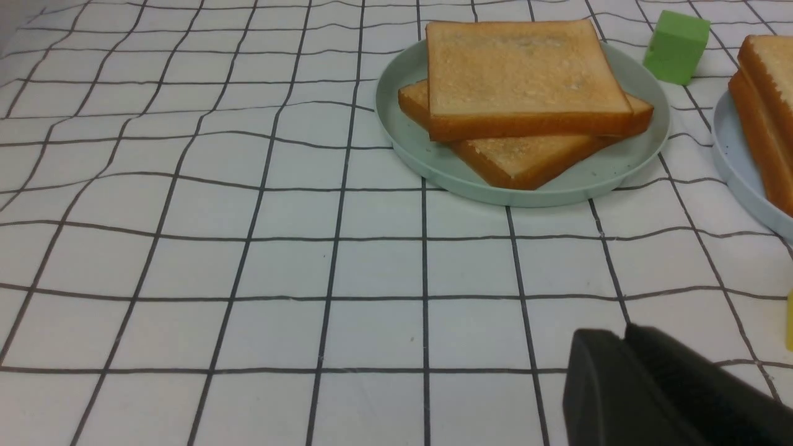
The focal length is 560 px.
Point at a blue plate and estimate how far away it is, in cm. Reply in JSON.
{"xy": [736, 168], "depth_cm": 33.8}
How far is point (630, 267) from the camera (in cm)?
28.9
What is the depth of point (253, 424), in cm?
23.5
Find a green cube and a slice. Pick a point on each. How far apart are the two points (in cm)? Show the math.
Green cube: pixel (678, 41), depth: about 38.3 cm
Slice: pixel (521, 79), depth: about 34.3 cm
Difference in the image plane: about 12.1 cm
Depth difference = 38.3 - 34.3 = 4.0 cm
Total distance = sqrt(difference in the image plane^2 + depth difference^2) = sqrt(12.1^2 + 4.0^2) = 12.7 cm
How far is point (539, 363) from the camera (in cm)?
25.3
